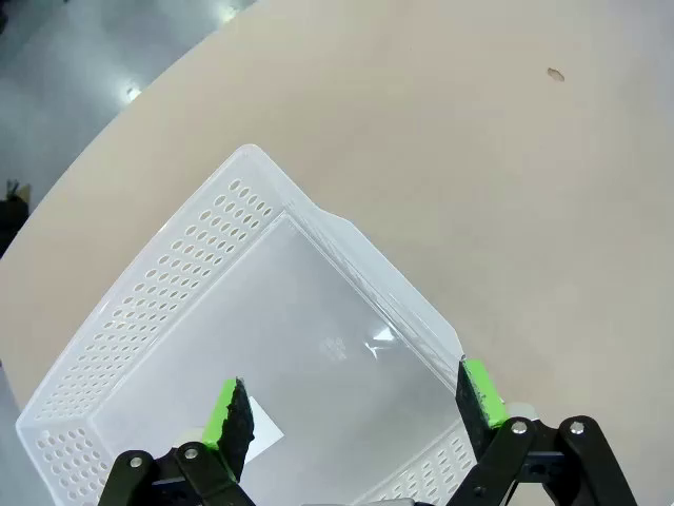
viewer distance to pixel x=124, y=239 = 28 centimeters.
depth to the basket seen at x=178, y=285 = 23 centimeters.
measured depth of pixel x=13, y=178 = 140 centimeters.
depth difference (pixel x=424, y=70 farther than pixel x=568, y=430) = 17 centimeters.
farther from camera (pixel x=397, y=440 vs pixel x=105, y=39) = Pixel x=105, y=39.
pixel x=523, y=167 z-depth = 24 centimeters.
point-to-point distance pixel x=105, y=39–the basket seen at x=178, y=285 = 191 centimeters.
